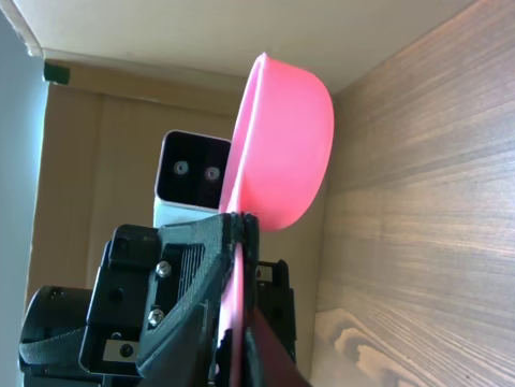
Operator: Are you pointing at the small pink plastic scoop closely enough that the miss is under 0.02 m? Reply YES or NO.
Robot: NO
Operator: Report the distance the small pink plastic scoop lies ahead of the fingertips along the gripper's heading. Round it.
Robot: Around 0.04 m
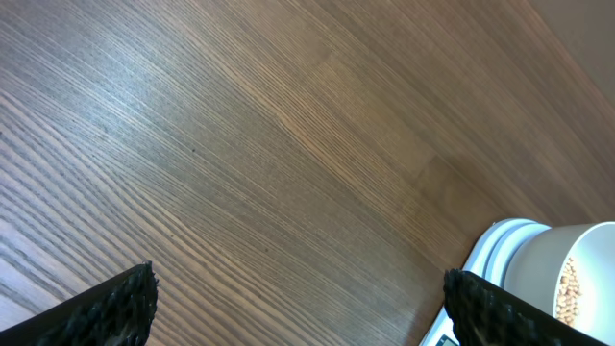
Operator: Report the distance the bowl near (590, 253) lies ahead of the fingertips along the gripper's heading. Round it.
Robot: Around 0.20 m
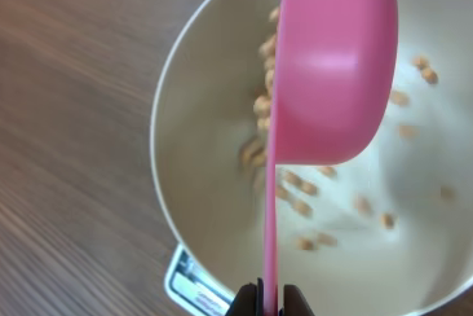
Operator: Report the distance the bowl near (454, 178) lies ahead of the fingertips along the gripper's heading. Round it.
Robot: Around 0.11 m
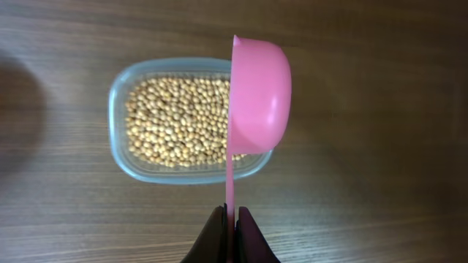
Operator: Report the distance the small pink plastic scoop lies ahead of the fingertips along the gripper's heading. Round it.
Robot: Around 0.05 m
